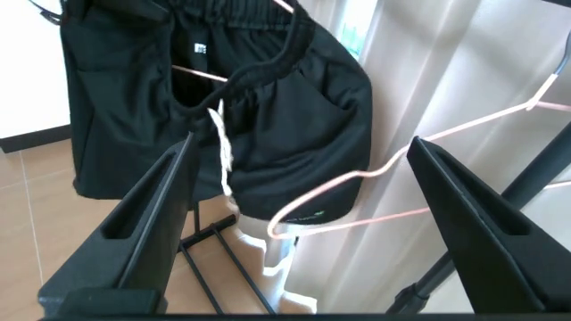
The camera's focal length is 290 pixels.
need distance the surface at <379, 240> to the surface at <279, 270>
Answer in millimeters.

656 millimeters

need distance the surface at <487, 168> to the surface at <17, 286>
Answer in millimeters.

1440 millimeters

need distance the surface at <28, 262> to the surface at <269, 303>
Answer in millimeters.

921 millimeters

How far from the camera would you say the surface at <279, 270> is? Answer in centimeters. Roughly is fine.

125 centimeters

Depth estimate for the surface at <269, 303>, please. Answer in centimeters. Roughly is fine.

115 centimeters

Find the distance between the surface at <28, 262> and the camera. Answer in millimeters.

1045 millimeters

